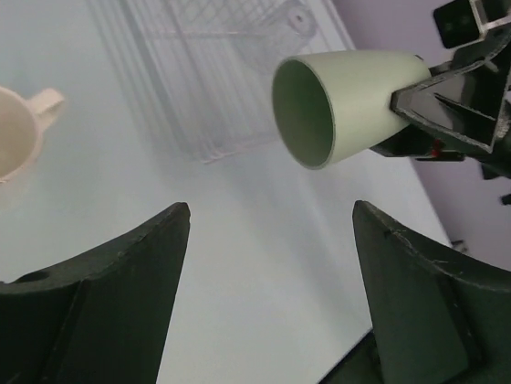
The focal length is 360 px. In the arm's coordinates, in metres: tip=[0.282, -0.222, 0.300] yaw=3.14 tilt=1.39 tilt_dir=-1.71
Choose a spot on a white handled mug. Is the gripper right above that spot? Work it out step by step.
White handled mug: at (14, 122)
Spot straight below the gripper: (103, 289)
Error right in the image ~ -0.111 m
Error up in the image ~ 0.113 m
Image right, in the arm's axes = (cos(yaw), sin(yaw)) = (cos(3.14), sin(3.14)) = (-1.000, 0.002)
Image up, in the arm's axes = (-sin(yaw), cos(yaw)) = (-0.002, -1.000)
Move = error right * image right + error up * image up = -0.111 * (-1.000, 0.002) + 0.113 * (-0.002, -1.000) = (0.111, -0.113) m
Target = tip + move = (0.282, -0.222) + (0.111, -0.113) = (0.393, -0.335) m
Distance to move = sqrt(0.111**2 + (-0.113)**2) = 0.158 m
Lined up (within 0.02 m)? 0.158 >= 0.02, so no
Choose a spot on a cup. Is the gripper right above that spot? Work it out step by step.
Cup: at (332, 95)
Spot straight below the gripper: (103, 289)
Error right in the image ~ 0.046 m
Error up in the image ~ 0.081 m
Image right, in the arm's axes = (cos(yaw), sin(yaw)) = (cos(3.14), sin(3.14)) = (-1.000, 0.002)
Image up, in the arm's axes = (-sin(yaw), cos(yaw)) = (-0.002, -1.000)
Move = error right * image right + error up * image up = 0.046 * (-1.000, 0.002) + 0.081 * (-0.002, -1.000) = (-0.046, -0.081) m
Target = tip + move = (0.282, -0.222) + (-0.046, -0.081) = (0.236, -0.303) m
Distance to move = sqrt((-0.046)**2 + (-0.081)**2) = 0.093 m
Lined up (within 0.02 m)? 0.093 >= 0.02, so no
